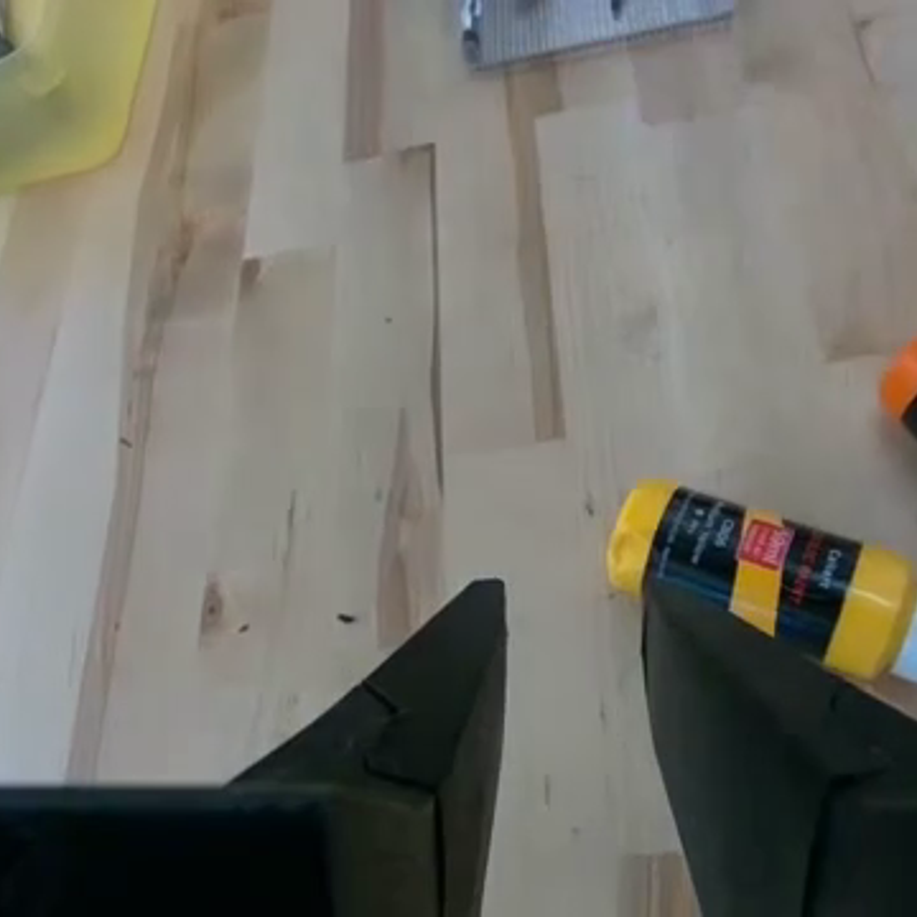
Question: How far is it from the fingertips to the yellow tube @ 818,589?
1: 0.234 meters
2: 0.031 meters
3: 0.119 meters
4: 0.061 meters
Answer: 3

